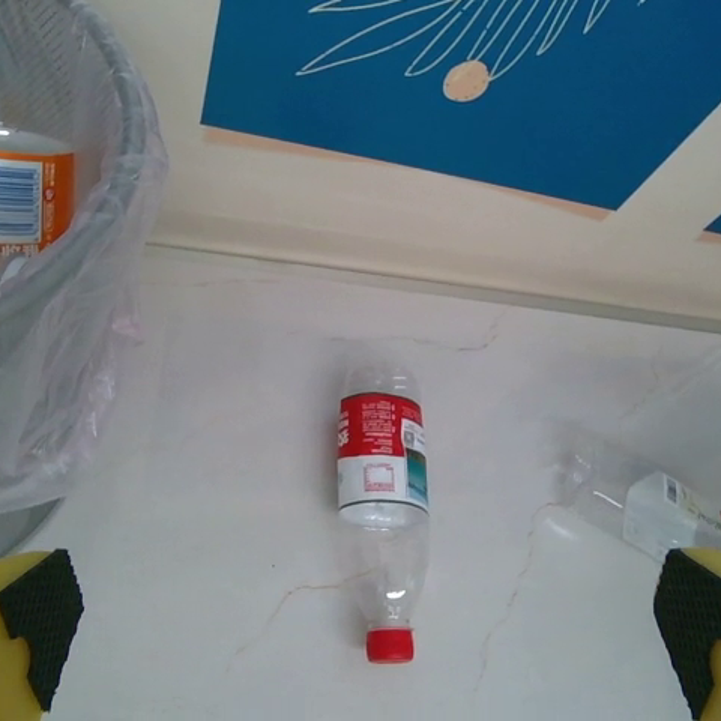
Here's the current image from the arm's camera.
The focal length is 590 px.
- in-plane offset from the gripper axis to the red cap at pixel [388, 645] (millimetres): 19 right, then 263 down
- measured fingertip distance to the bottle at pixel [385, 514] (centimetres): 34.8
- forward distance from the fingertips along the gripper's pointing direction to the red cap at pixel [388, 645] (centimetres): 19.7
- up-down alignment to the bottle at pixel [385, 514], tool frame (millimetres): 217 down
